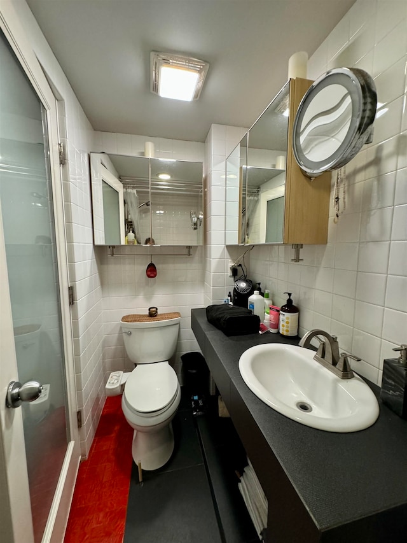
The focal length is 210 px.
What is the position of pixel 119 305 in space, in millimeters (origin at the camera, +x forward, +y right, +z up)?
(1826, -726, -298)

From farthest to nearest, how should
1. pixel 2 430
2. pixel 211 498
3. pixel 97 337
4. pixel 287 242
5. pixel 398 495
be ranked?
pixel 97 337, pixel 211 498, pixel 287 242, pixel 2 430, pixel 398 495

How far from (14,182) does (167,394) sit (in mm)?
1264

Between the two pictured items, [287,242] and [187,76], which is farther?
[187,76]

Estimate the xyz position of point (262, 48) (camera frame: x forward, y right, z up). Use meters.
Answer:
(0.98, 0.27, 1.04)

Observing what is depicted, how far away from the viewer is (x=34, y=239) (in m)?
0.90

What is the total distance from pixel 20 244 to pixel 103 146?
126 centimetres

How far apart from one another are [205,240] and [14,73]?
1371 mm

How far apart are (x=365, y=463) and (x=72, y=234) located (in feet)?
4.78

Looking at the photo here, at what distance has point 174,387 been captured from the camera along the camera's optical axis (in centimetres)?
133

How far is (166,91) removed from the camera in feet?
3.97

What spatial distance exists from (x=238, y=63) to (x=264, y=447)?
158 centimetres

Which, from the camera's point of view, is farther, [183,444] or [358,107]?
[183,444]

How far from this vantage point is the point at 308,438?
541 mm

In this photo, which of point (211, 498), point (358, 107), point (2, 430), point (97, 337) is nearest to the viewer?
point (2, 430)

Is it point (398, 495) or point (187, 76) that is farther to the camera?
point (187, 76)

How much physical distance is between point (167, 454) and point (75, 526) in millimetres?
485

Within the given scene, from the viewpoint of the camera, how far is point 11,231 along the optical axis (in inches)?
29.0

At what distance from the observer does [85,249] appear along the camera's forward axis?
139 cm

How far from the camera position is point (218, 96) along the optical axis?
4.17 ft

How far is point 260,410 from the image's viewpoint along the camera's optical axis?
63 cm

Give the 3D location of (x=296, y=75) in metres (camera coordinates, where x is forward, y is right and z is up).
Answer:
(0.90, 0.40, 0.84)

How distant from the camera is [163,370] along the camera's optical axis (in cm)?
150
